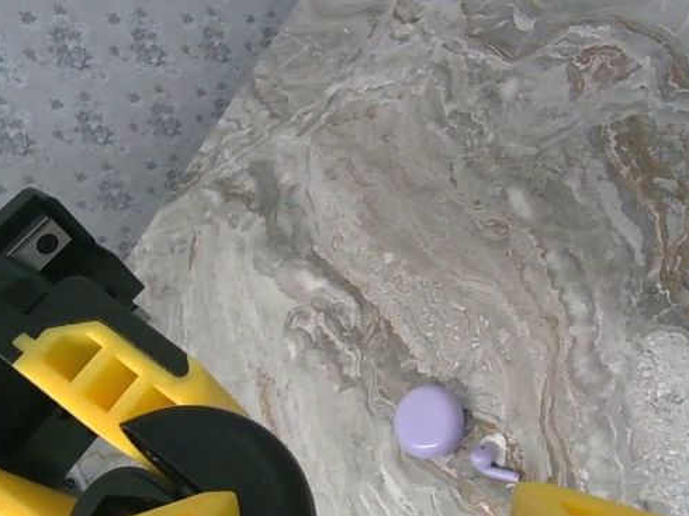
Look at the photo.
(1) If the image is turned a quarter turn counterclockwise, does the lavender earbud seen at <490, 459> end up higher or lower than the lid seen at <220, 480>?
Solution: higher
(2) By the rule that equal-sized things look smaller with distance, which of two equal-sized objects at these positions would seem smallest, the lavender earbud seen at <490, 459> or the lid seen at <220, 480>?
Solution: the lavender earbud
(3) Measuring sideways from the lavender earbud seen at <490, 459>, which edge of the frame, right or left, could a ruler reach in the shortest distance?
Solution: right
(4) With fake shallow focus locked on the nearest part of the scene, which of the lid seen at <220, 480> or the lavender earbud seen at <490, 459> would look softer?
Solution: the lavender earbud
